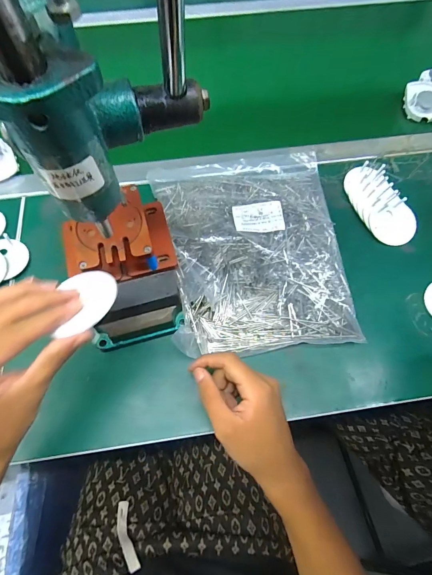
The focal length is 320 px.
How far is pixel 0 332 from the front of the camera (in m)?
0.223

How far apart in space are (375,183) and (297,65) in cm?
36.1

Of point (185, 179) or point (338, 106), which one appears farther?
point (338, 106)

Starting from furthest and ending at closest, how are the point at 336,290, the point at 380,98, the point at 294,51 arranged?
the point at 294,51 → the point at 380,98 → the point at 336,290

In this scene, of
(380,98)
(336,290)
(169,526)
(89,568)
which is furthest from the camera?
(380,98)

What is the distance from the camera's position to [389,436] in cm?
52.0

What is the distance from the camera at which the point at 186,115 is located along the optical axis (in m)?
0.215

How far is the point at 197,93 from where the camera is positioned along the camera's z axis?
0.208 meters

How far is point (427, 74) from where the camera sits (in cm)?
56.0

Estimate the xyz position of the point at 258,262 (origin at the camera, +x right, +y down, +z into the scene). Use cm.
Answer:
(4.9, -2.9, 37.6)

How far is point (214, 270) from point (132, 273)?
97mm

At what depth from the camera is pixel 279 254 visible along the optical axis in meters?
0.375

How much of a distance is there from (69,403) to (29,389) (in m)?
0.142

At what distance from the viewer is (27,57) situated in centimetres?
14.6

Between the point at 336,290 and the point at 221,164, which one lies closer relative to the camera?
the point at 336,290

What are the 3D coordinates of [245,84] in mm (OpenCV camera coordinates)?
(62, -427, 673)

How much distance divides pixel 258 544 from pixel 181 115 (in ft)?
1.611

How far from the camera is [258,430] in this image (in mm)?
279

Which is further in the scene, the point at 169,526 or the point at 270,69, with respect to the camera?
the point at 270,69

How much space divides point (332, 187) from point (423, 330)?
0.230m

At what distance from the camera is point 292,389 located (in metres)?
0.350

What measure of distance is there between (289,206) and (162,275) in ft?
0.588

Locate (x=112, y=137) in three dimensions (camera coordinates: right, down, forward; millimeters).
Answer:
(-66, -96, 206)
